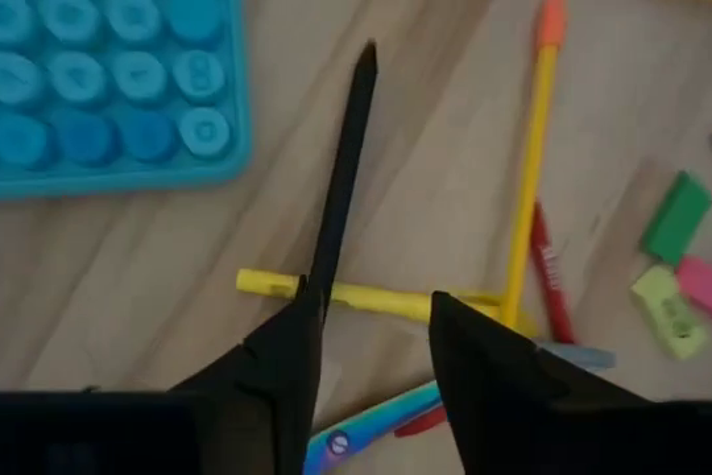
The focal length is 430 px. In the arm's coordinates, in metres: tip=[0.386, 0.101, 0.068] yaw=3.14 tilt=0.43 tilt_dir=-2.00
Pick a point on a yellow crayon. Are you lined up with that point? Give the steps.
Yellow crayon: at (373, 302)
Going straight down, the gripper lands at: (335, 293)
Offset right in the picture ~ 0.017 m
Offset up in the picture ~ -0.004 m
Picture right, in the arm's axes = (cos(yaw), sin(yaw)) = (cos(3.14), sin(3.14)) = (-1.000, 0.002)
Picture up, in the arm's axes = (-sin(yaw), cos(yaw)) = (-0.002, -1.000)
Move = offset right * picture right + offset up * picture up = 0.017 * (-1.000, 0.002) + (-0.004) * (-0.002, -1.000) = (-0.017, 0.004) m
Goal = tip + move = (0.386, 0.101) + (-0.017, 0.004) = (0.369, 0.105) m
Length of the move = sqrt((-0.017)**2 + 0.004**2) = 0.017 m
Lined up (within 0.02 m)? 0.017 < 0.02, so yes
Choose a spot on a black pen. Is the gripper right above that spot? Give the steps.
Black pen: at (344, 185)
Going straight down, the gripper lands at: (335, 293)
Offset right in the picture ~ 0.002 m
Offset up in the picture ~ 0.045 m
Picture right, in the arm's axes = (cos(yaw), sin(yaw)) = (cos(3.14), sin(3.14)) = (-1.000, 0.002)
Picture up, in the arm's axes = (-sin(yaw), cos(yaw)) = (-0.002, -1.000)
Move = offset right * picture right + offset up * picture up = 0.002 * (-1.000, 0.002) + 0.045 * (-0.002, -1.000) = (-0.002, -0.045) m
Goal = tip + move = (0.386, 0.101) + (-0.002, -0.045) = (0.384, 0.056) m
Length of the move = sqrt((-0.002)**2 + (-0.045)**2) = 0.045 m
Lined up (within 0.02 m)? 0.045 >= 0.02, so no
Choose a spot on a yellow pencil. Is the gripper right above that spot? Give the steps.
Yellow pencil: at (529, 157)
Going straight down, the gripper lands at: (335, 293)
Offset right in the picture ~ 0.087 m
Offset up in the picture ~ 0.060 m
Picture right, in the arm's axes = (cos(yaw), sin(yaw)) = (cos(3.14), sin(3.14)) = (-1.000, 0.002)
Picture up, in the arm's axes = (-sin(yaw), cos(yaw)) = (-0.002, -1.000)
Move = offset right * picture right + offset up * picture up = 0.087 * (-1.000, 0.002) + 0.060 * (-0.002, -1.000) = (-0.087, -0.060) m
Goal = tip + move = (0.386, 0.101) + (-0.087, -0.060) = (0.299, 0.041) m
Length of the move = sqrt((-0.087)**2 + (-0.060)**2) = 0.106 m
Lined up (within 0.02 m)? 0.106 >= 0.02, so no
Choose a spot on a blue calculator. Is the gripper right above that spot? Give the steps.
Blue calculator: at (77, 91)
Going straight down, the gripper lands at: (335, 293)
Offset right in the picture ~ -0.091 m
Offset up in the picture ~ 0.070 m
Picture right, in the arm's axes = (cos(yaw), sin(yaw)) = (cos(3.14), sin(3.14)) = (-1.000, 0.002)
Picture up, in the arm's axes = (-sin(yaw), cos(yaw)) = (-0.002, -1.000)
Move = offset right * picture right + offset up * picture up = -0.091 * (-1.000, 0.002) + 0.070 * (-0.002, -1.000) = (0.091, -0.070) m
Goal = tip + move = (0.386, 0.101) + (0.091, -0.070) = (0.477, 0.031) m
Length of the move = sqrt(0.091**2 + (-0.070)**2) = 0.115 m
Lined up (within 0.02 m)? 0.115 >= 0.02, so no
